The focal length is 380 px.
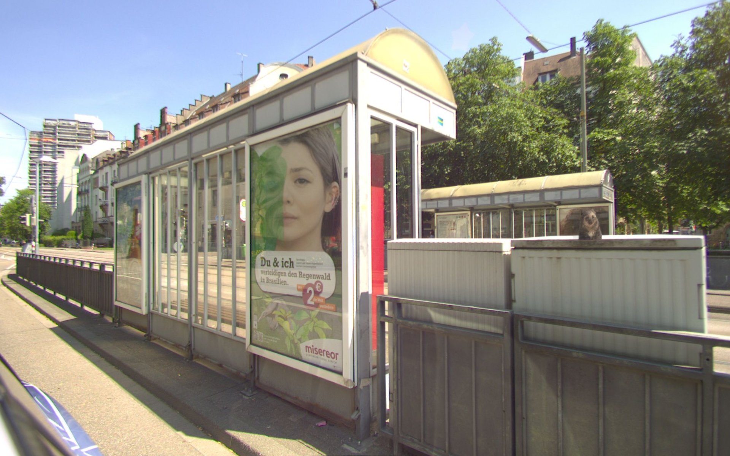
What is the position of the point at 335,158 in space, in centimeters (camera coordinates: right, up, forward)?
(-17, 46, 266)

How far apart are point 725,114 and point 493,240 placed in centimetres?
1978

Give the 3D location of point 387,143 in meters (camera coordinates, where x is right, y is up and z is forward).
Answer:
(0.21, 0.61, 2.85)

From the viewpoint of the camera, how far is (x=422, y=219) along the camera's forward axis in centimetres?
309

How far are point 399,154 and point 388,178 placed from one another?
0.26 m

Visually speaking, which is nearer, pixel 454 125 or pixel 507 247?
pixel 507 247

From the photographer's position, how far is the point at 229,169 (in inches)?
152

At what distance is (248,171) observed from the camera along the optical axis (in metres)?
3.36

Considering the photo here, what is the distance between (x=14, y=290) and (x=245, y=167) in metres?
12.0

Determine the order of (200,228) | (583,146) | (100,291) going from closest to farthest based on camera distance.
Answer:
(200,228) < (100,291) < (583,146)

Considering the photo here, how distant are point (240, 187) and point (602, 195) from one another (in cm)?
843

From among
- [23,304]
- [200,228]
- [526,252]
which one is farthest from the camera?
[23,304]

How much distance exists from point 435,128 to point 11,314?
9.35m

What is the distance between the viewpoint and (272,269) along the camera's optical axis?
16.7 meters

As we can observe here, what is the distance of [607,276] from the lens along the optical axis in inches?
381

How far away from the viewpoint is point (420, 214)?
3054mm

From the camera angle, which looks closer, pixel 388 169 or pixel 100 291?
pixel 388 169

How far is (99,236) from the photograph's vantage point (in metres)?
67.4

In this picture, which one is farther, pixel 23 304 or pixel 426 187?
pixel 23 304

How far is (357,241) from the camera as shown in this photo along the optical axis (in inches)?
98.8

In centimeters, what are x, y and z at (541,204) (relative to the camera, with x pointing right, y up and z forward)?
(524, 63, 1093)

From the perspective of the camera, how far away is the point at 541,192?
9.65m

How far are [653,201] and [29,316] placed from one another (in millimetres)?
25915
